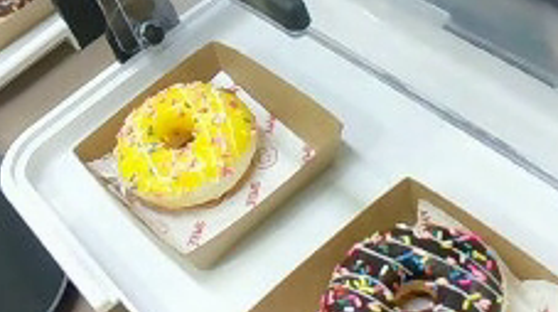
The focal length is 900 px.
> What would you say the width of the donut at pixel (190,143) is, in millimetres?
92mm.
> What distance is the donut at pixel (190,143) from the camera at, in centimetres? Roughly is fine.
56cm.
